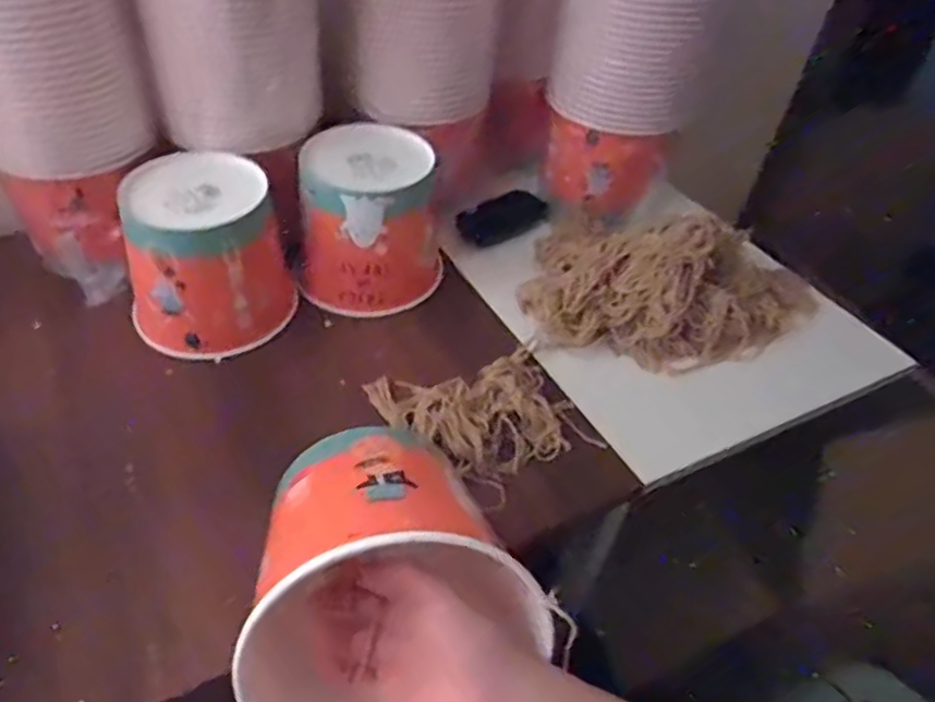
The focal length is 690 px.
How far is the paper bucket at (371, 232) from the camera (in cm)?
70.2
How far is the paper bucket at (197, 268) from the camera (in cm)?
66.3
